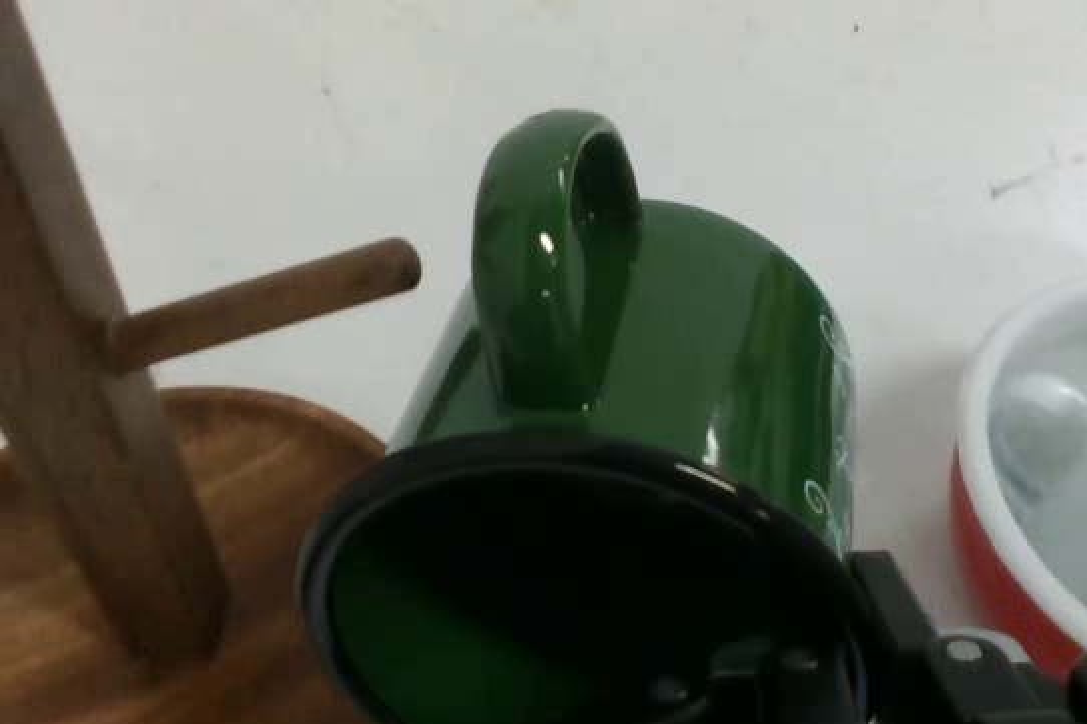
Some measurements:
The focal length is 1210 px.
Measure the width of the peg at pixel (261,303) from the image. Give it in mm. Around 10mm across.
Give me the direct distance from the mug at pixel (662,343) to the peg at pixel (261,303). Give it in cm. I'd say 9.6cm.
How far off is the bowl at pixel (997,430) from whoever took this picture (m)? 0.352m, roughly.
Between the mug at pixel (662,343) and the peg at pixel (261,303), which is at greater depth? The peg, it's more distant.
